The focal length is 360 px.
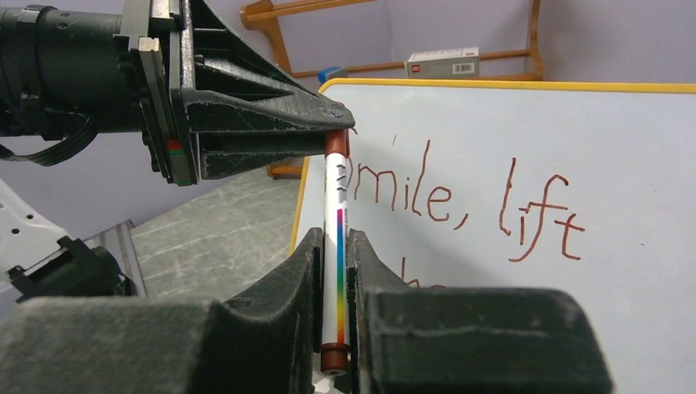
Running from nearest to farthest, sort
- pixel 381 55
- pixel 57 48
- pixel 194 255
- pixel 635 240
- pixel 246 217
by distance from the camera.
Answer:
pixel 57 48 < pixel 635 240 < pixel 194 255 < pixel 246 217 < pixel 381 55

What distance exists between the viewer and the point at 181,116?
0.149 meters

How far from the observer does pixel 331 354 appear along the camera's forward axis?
10.6 cm

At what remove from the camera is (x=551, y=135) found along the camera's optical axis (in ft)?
0.867

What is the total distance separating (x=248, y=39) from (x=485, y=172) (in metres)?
0.595

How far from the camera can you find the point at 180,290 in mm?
517

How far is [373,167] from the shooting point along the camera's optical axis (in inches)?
13.50

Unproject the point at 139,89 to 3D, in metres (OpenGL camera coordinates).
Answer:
(-0.086, 0.042, -0.142)

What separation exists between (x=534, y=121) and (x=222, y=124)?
228 mm

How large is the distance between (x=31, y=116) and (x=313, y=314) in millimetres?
152

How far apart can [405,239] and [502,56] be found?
1.551 feet

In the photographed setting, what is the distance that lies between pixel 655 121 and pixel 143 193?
2.512 feet

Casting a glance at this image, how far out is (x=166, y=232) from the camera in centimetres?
64.6

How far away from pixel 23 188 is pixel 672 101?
835mm

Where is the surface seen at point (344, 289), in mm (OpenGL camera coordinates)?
(-4, -32, -121)

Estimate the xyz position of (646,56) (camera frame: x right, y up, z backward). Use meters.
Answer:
(0.412, 0.196, -0.497)

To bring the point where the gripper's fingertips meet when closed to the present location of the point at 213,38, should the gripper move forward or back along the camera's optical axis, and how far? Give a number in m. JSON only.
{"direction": "forward", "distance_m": 0.036}

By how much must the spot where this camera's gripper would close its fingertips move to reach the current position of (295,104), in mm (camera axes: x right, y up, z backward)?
(-24, 64, -30)

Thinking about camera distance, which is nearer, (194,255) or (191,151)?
(191,151)

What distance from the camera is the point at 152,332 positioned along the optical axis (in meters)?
0.032

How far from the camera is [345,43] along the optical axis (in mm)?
838

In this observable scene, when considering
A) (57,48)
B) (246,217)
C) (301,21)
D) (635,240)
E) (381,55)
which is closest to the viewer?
(57,48)

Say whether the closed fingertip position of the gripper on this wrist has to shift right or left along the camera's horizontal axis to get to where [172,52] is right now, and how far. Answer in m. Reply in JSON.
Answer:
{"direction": "left", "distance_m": 0.073}

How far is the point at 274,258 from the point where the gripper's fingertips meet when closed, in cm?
41.0

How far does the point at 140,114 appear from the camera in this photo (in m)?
0.156

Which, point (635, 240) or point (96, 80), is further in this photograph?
point (635, 240)
